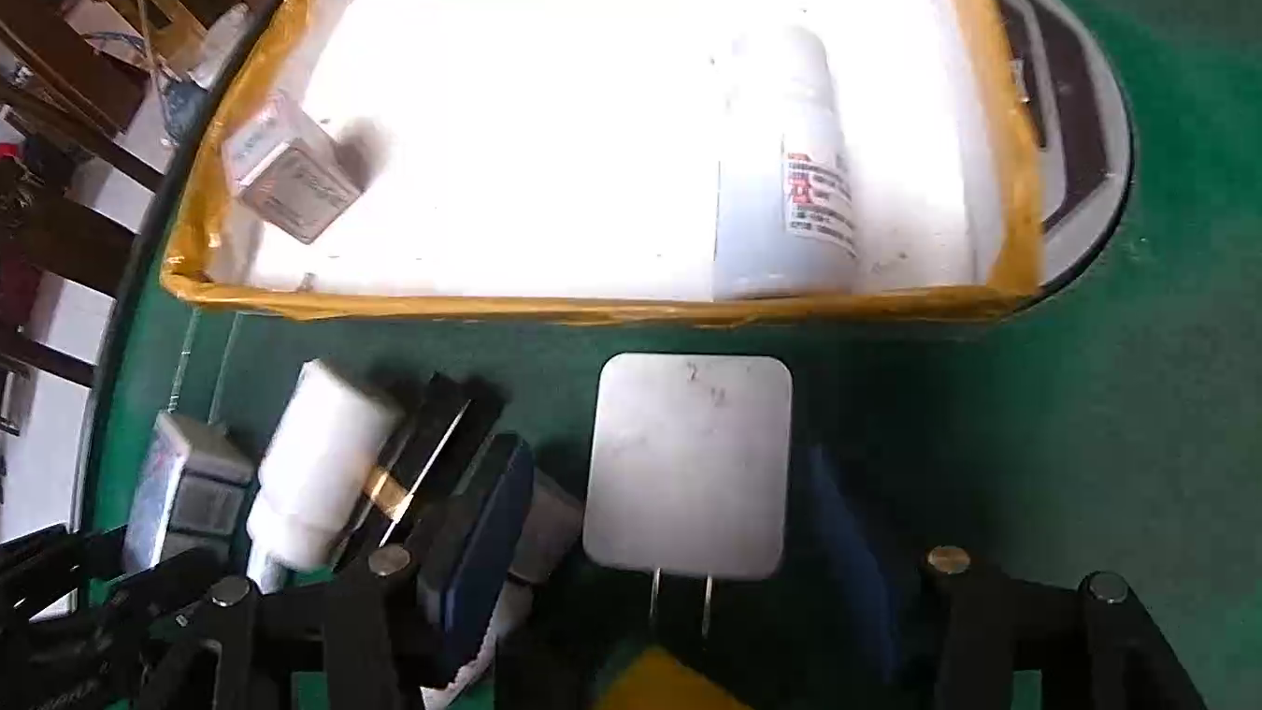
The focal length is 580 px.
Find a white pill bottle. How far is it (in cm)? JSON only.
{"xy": [783, 238], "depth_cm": 12.3}
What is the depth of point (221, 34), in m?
1.31
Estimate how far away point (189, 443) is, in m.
0.14
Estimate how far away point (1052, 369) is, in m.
0.13
